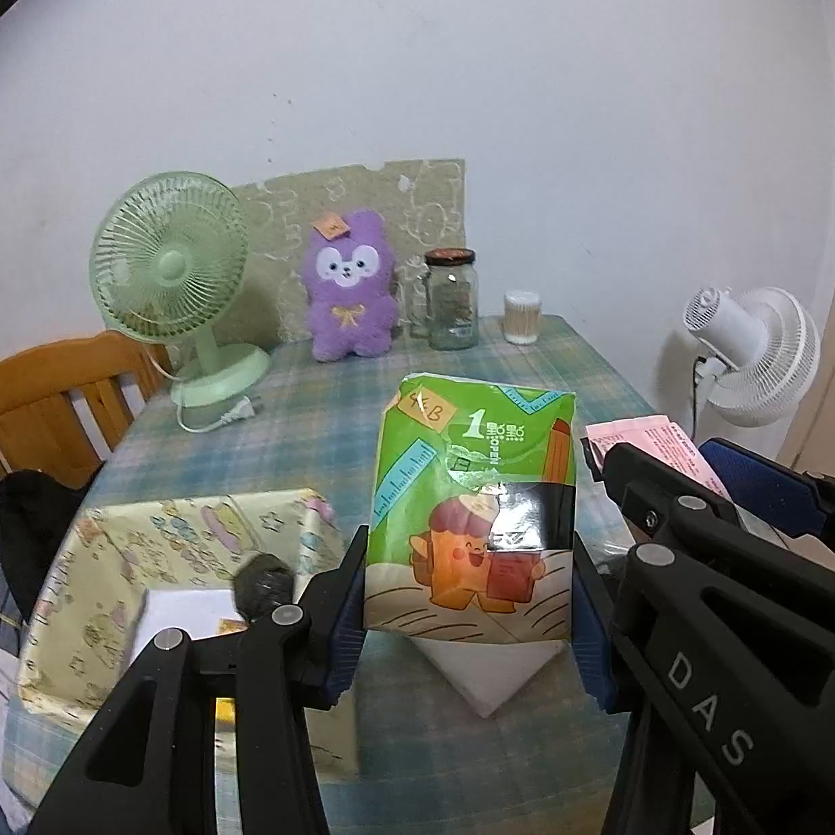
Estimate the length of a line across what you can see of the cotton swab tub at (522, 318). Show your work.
Physical size ≈ 8.2 cm
Edges: (521, 291), (521, 345)
Size in pixels = 345 - 291 = 54 px
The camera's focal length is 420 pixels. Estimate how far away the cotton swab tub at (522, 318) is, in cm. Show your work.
Distance from the camera = focal length × physical size / size in pixels = 420 × 8.2 / 54 = 63.8 cm
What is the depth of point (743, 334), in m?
0.607
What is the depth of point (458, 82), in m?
0.476
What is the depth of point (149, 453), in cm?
42.0
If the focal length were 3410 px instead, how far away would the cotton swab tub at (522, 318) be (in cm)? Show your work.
Distance from the camera = focal length × physical size / size in pixels = 3410 × 8.2 / 54 = 517.8 cm
